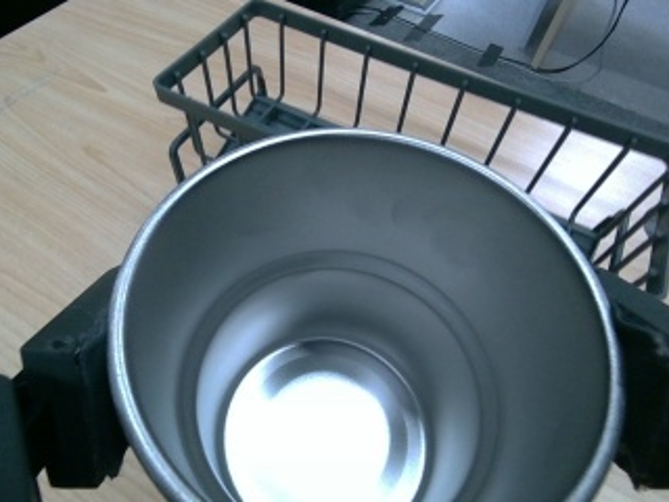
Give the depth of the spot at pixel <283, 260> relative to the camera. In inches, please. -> The spot at pixel <283, 260> is at a depth of 3.9 in.
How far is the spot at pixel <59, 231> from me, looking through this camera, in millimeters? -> Looking through the camera, the spot at pixel <59, 231> is about 284 mm away.
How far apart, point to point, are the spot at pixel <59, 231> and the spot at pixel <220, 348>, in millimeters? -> distance from the spot at pixel <59, 231> to the spot at pixel <220, 348> is roughly 243 mm
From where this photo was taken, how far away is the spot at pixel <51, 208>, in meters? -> The spot at pixel <51, 208> sits 0.293 m from the camera.
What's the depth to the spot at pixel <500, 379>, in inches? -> Along the camera's viewing axis, the spot at pixel <500, 379> is 3.4 in out.
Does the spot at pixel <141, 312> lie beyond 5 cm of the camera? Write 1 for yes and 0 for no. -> 1
